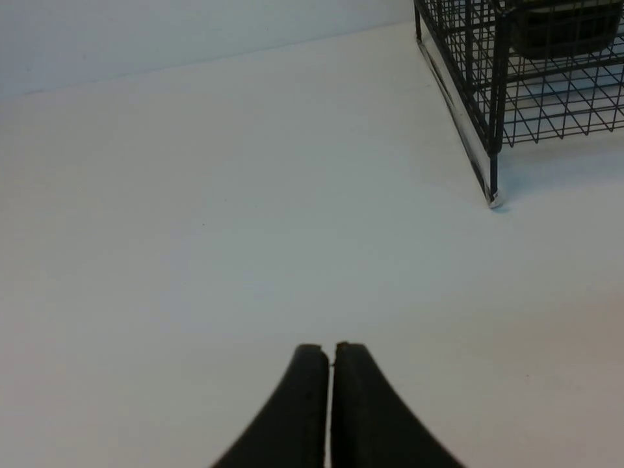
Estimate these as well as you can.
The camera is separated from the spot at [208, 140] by 487 mm.
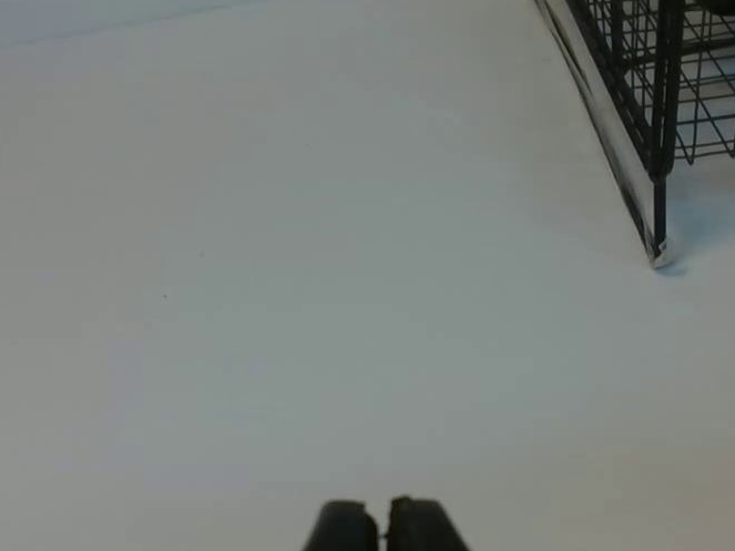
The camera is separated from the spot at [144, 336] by 389 mm.
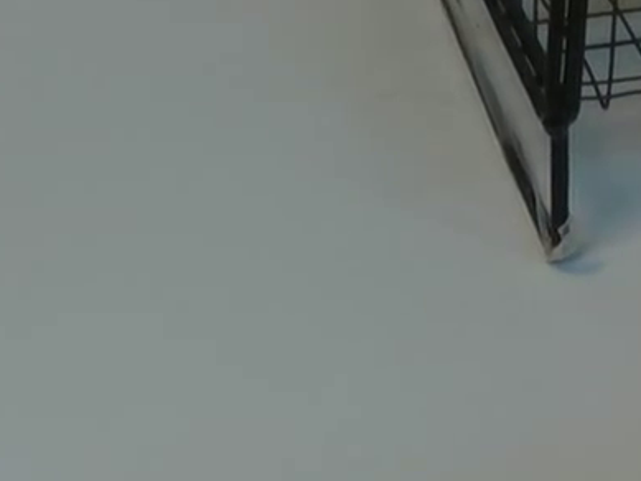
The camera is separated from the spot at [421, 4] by 485 mm.
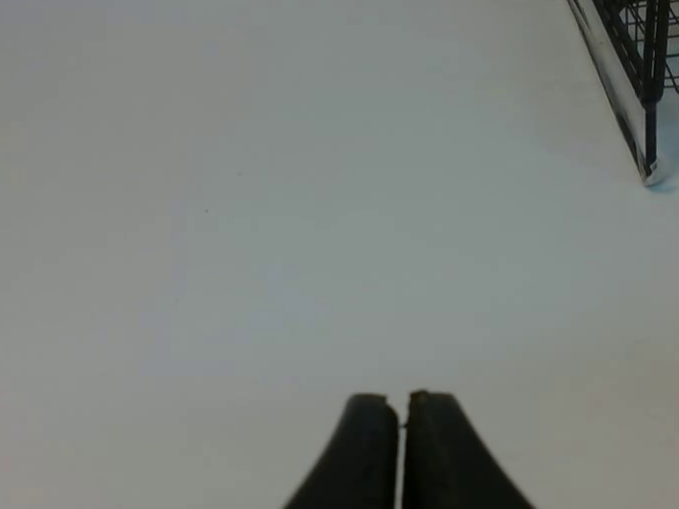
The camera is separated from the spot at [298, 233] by 388 mm.
